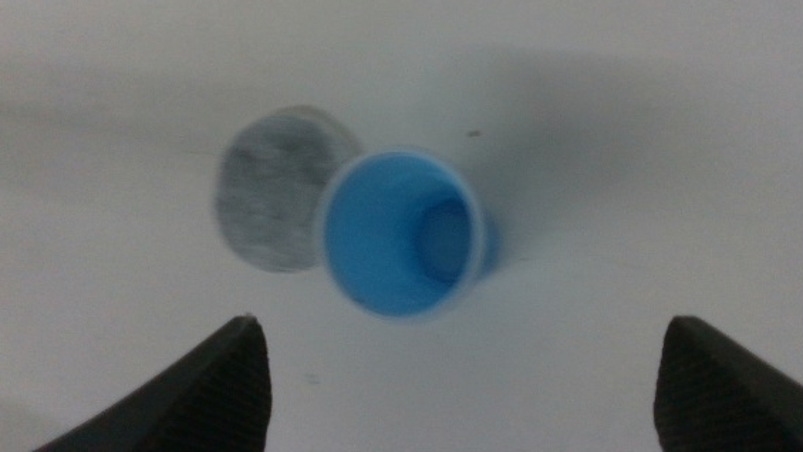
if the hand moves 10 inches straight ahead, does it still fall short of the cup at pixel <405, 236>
no
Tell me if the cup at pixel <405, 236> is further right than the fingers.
no
